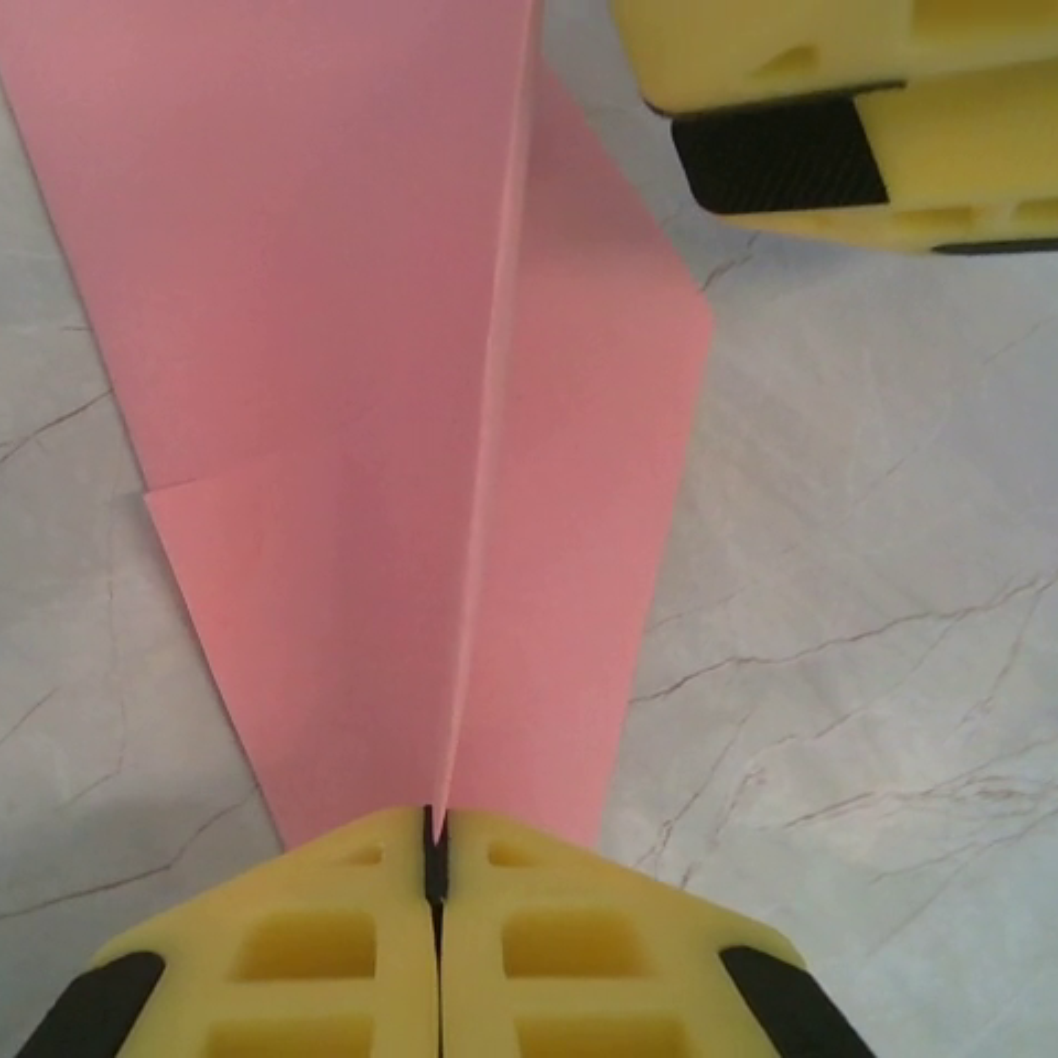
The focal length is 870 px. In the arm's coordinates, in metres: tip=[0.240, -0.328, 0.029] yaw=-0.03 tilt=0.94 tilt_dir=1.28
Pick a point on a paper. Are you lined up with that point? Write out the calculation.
Paper: at (283, 181)
Going straight down, the gripper lands at: (400, 868)
Offset right in the picture ≈ -0.021 m
Offset up in the picture ≈ 0.100 m
Picture right, in the arm's axes = (cos(yaw), sin(yaw)) = (cos(-0.03), sin(-0.03)) = (1.000, -0.030)
Picture up, in the arm's axes = (-sin(yaw), cos(yaw)) = (0.030, 1.000)
Move = offset right * picture right + offset up * picture up = -0.021 * (1.000, -0.030) + 0.100 * (0.030, 1.000) = (-0.018, 0.101) m
New position = tip + move = (0.240, -0.328) + (-0.018, 0.101) = (0.222, -0.227) m
Length of the move = sqrt((-0.018)^2 + 0.101^2) = 0.103 m
Lined up (within 0.02 m)? 0.103 >= 0.02, so no
